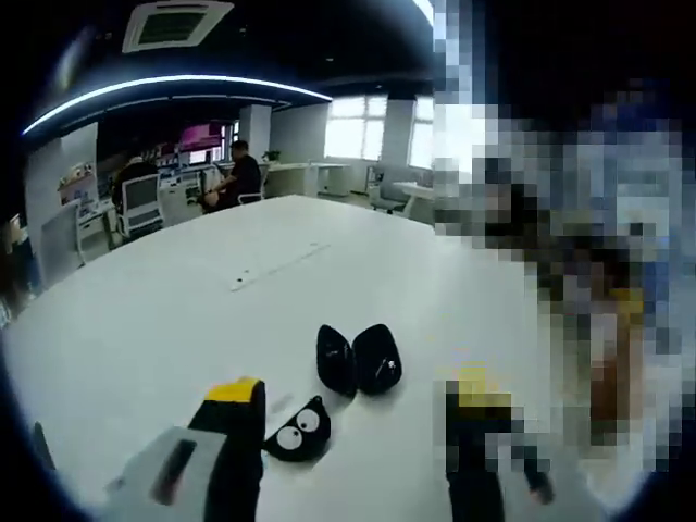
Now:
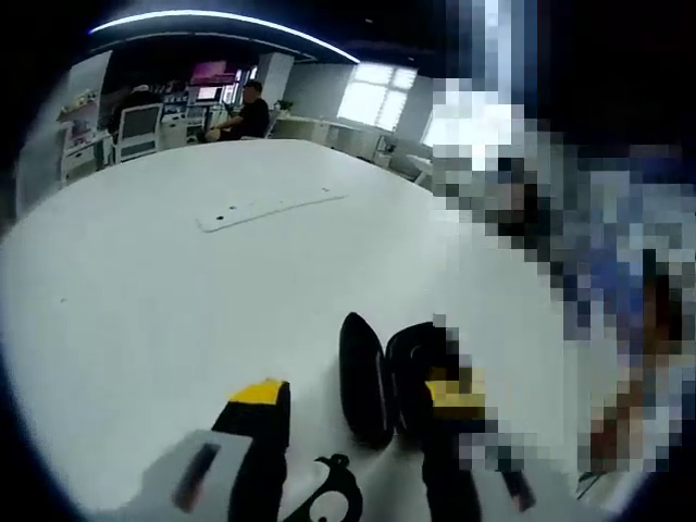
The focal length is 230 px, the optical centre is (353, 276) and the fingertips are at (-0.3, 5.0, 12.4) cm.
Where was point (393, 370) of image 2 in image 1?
[356, 355]
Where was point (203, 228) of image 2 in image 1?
[226, 289]
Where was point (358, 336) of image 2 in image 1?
[328, 339]
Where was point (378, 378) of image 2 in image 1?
[345, 362]
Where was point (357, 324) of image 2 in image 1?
[328, 332]
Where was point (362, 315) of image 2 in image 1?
[333, 327]
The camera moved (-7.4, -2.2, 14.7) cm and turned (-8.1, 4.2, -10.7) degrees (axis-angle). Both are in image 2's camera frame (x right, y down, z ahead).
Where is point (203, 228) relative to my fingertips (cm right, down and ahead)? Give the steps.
Match in image 1: (226, 289)
Lens distortion: too large to triangulate
Depth ≈ 23.9 cm
Right of the camera ≈ -18.7 cm
Down from the camera ≈ -5.9 cm
Offset = (right, down, depth) − fingertips = (-18.7, -5.9, 23.9) − (-0.3, 5.0, 12.4) = (-18.4, -10.9, 11.5) cm
If I closed now, would that point be between the fingertips? no
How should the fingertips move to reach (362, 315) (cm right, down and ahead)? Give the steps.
Match in image 1: (333, 327)
Lens distortion: small
Corrected for the turn = (333, 327) rotated by (8.1, -4.2, 10.7) degrees = (310, 288)
Disparity in x = 310 − 362 = -52 px
Pixels from centre = 310 − 353 = -43 px
Depth = (focal length × move right − pixels from centre × move ahead) / disparity = (230 × (-7.4) − (-43) × 14.7) / (-52) = (-1702 − (-632.1)) / (-52) = -1069.9 / (-52) = 20.6 cm
Right of the camera = (x − centre x) × depth / focal length = (362 − 353) × 20.6 / 230 = 0.8 cm
Down from the camera = (y − centre y) × depth / focal length = (315 − 276) × 20.6 / 230 = 3.5 cm
Offset = (right, down, depth) − fingertips = (0.8, 3.5, 20.6) − (-0.3, 5.0, 12.4) = (1.1, -1.5, 8.2) cm
If I closed now, would that point be between the fingertips? no
